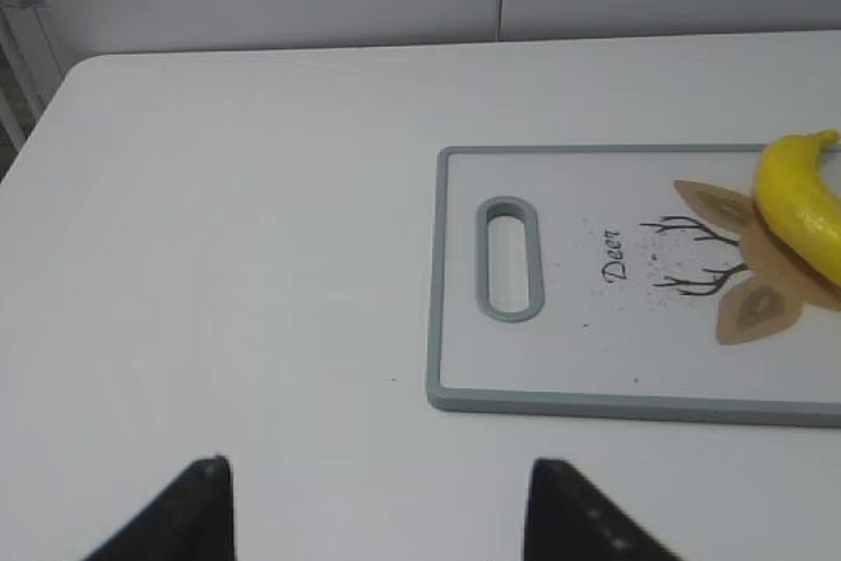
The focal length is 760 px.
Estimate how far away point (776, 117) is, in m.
0.56
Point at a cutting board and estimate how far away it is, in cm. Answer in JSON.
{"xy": [547, 367], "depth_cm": 42.3}
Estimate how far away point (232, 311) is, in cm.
47.7
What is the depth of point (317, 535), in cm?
37.3
